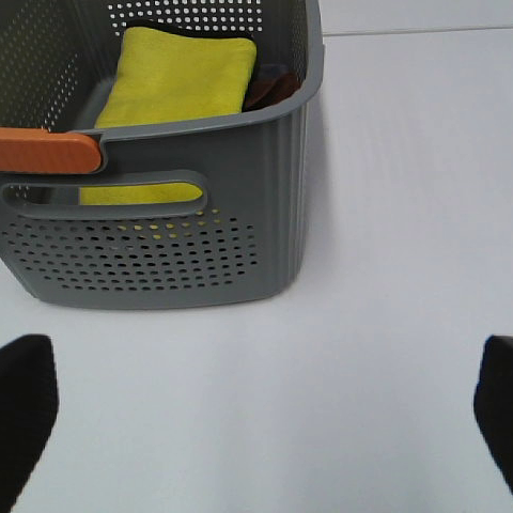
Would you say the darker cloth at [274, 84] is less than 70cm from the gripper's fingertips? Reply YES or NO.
YES
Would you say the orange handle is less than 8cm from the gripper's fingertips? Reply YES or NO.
NO
